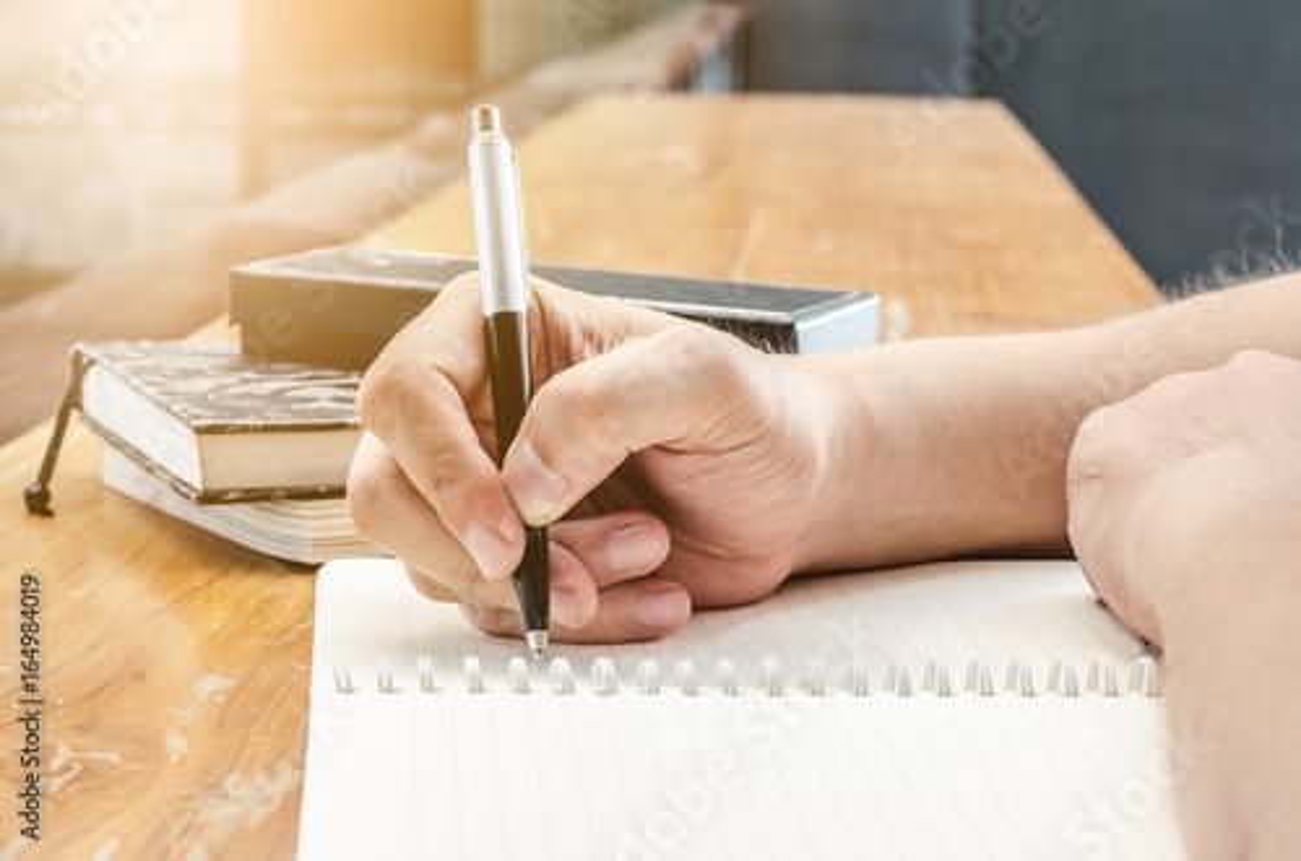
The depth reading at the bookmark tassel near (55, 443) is 67.8 centimetres.
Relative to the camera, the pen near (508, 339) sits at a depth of 56.1 centimetres.
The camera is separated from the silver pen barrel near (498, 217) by 57.6 centimetres.
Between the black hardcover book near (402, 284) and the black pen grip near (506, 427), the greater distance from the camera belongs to the black hardcover book.
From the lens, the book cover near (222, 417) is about 62.3 centimetres away.
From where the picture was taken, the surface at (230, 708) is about 53.8 centimetres away.
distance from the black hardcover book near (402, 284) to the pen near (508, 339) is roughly 14.6 centimetres
